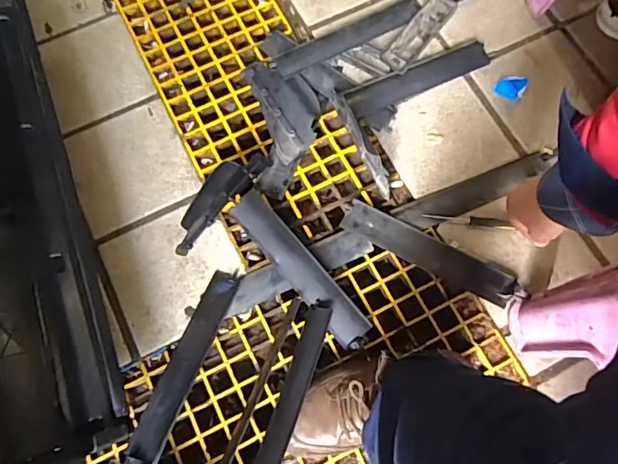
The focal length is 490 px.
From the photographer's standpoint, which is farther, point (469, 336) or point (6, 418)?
point (469, 336)

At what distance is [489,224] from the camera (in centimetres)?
80.0

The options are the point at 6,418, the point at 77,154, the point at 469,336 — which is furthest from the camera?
the point at 77,154

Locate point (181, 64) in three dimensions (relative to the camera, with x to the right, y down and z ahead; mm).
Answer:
(-238, -312, 919)

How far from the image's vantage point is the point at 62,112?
2.876 feet

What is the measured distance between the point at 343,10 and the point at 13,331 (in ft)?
2.623

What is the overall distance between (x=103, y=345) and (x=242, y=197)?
31.1 cm

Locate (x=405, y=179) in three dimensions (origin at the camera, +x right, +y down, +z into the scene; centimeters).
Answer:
(16.5, -9.0, 84.1)

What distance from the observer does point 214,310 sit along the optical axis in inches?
29.83

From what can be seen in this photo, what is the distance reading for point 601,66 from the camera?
35.55 inches

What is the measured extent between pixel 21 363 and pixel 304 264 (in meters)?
0.426

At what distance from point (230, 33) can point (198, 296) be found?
516mm

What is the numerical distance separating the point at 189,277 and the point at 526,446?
0.614 m

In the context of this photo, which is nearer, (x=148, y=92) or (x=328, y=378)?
(x=328, y=378)

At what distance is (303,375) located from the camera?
700 mm

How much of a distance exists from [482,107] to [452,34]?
0.153m

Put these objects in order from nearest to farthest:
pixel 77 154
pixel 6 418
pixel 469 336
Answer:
pixel 6 418, pixel 469 336, pixel 77 154

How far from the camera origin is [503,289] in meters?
0.757

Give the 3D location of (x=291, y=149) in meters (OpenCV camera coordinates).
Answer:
(-0.029, -0.140, 0.835)

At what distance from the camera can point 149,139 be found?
865 millimetres

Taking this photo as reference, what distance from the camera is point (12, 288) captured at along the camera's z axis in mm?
743

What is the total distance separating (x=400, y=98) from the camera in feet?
2.822

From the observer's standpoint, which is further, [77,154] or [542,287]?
[77,154]
